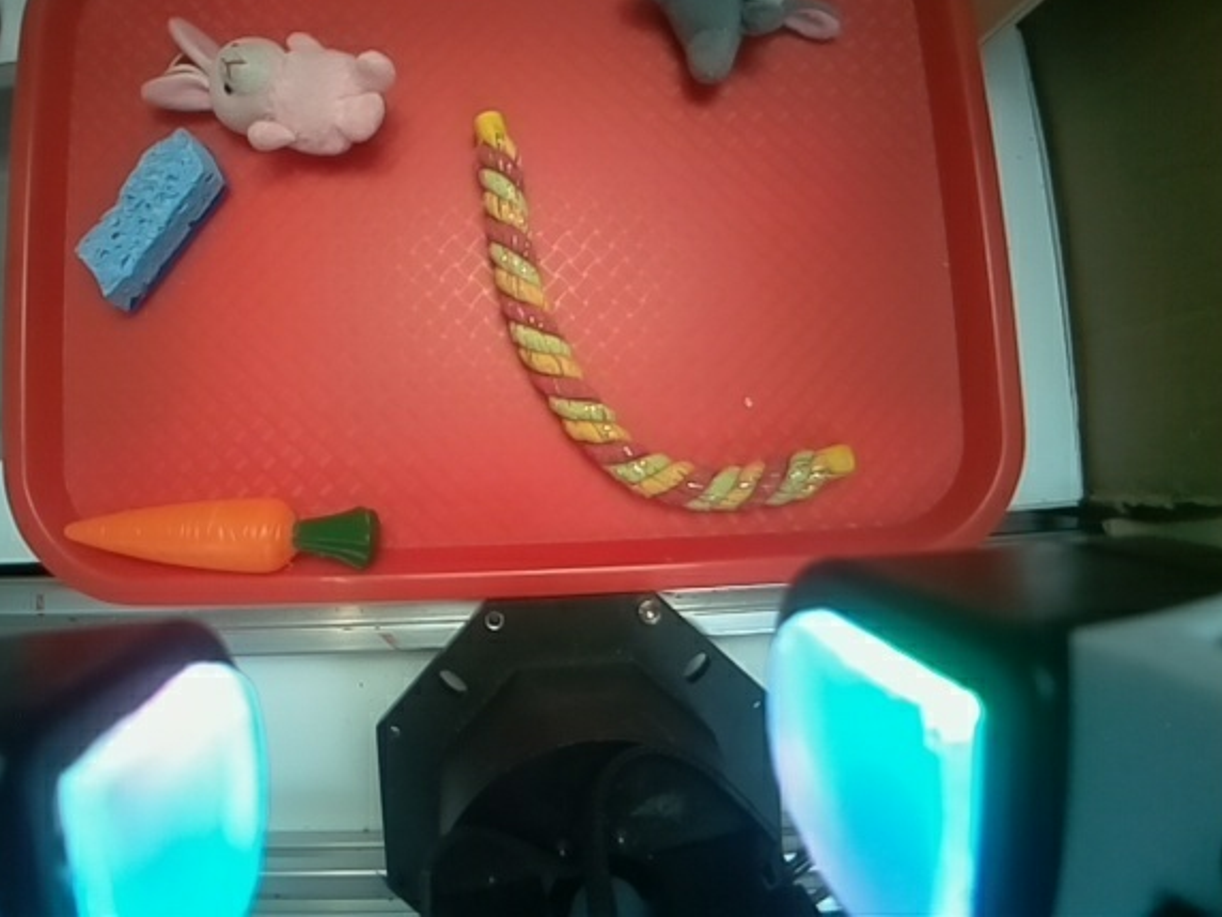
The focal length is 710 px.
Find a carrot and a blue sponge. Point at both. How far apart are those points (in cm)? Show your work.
Carrot: pixel (214, 535), depth ≈ 25.0 cm
Blue sponge: pixel (150, 219), depth ≈ 26.8 cm
Offset in the image plane ≈ 12.4 cm
Depth offset = 26.8 - 25.0 = 1.8 cm
Distance = √(offset in the image plane² + depth offset²) = √(12.4² + 1.8²) = 12.5 cm
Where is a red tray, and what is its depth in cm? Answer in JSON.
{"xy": [836, 191], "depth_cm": 28.6}
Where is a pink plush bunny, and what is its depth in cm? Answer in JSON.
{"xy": [270, 90], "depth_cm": 27.3}
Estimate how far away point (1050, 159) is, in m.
0.292
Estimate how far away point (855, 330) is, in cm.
28.3
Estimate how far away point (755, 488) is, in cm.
26.9
